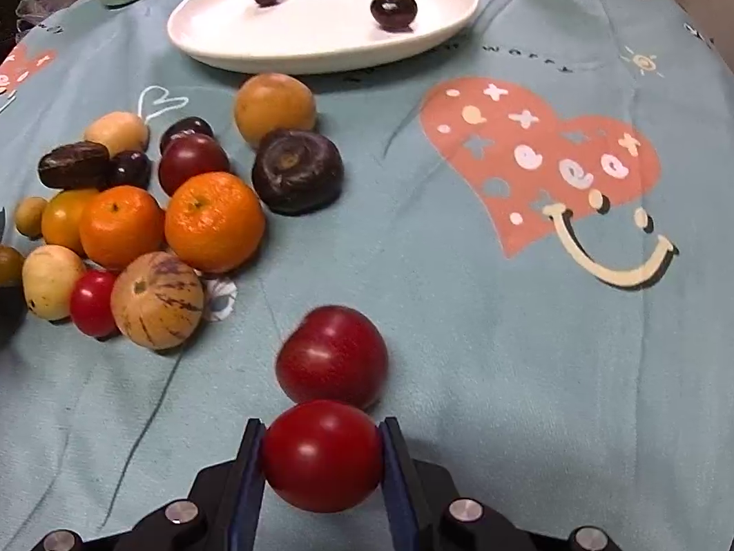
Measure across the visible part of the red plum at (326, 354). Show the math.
Real size ≈ 3.9 cm
Edges: (279, 349), (388, 361)
Apparent size = √((388 − 279)² + (361 − 349)²) = 110 px
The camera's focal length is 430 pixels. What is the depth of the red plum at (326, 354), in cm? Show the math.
Depth = focal length × real size / apparent size = 430 × 3.9 / 110 = 15.2 cm
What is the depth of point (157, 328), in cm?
16.2
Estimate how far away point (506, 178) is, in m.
0.200
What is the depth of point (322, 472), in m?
0.104
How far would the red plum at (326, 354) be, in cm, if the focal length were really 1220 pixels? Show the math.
Depth = focal length × real size / apparent size = 1220 × 3.9 / 110 = 43.3 cm
